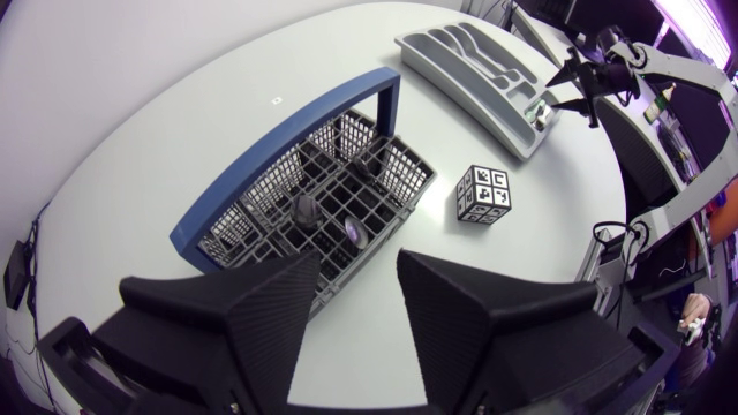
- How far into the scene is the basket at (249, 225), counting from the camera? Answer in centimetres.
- Looks like 22.4 cm.
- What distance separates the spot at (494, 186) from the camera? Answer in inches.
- The spot at (494, 186) sits about 12.8 in away.
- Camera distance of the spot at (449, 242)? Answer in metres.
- I'd say 0.348 m.
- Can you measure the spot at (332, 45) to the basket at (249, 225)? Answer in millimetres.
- Estimated: 497 mm.
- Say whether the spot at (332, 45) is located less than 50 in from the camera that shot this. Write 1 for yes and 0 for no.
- 1
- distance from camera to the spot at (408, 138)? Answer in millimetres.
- Approximately 429 mm.
